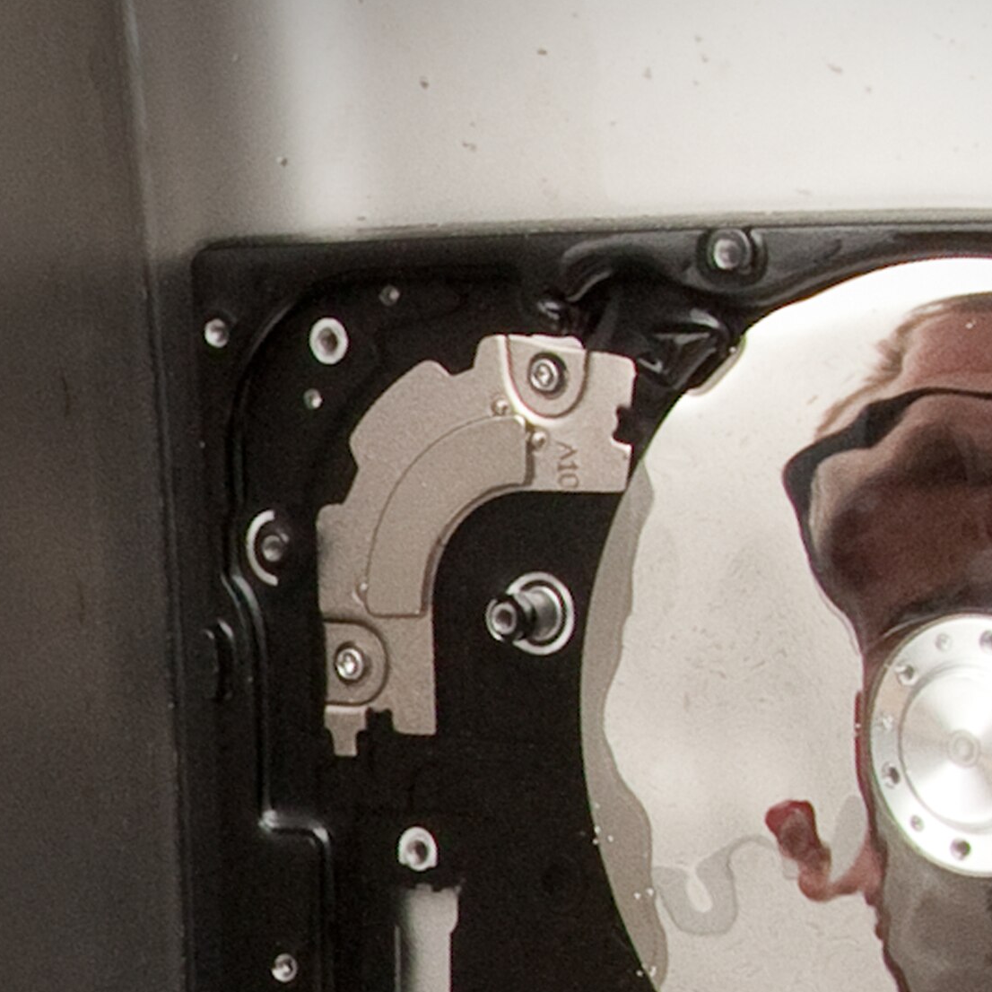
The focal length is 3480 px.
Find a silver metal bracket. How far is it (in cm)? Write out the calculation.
Pixel: (437, 491)
Opposite edges: (326, 724), (562, 340)
Apparent size = √((562 - 326)² + (724 - 340)²) = 451 px
True size ≈ 4.8 cm
Depth = focal length × true size / apparent size = 3480 × 4.8 / 451 = 37.0 cm
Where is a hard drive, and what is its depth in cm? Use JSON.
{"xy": [840, 733], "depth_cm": 35.7}
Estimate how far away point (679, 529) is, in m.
0.361
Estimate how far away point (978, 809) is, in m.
0.350
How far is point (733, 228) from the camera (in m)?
0.352
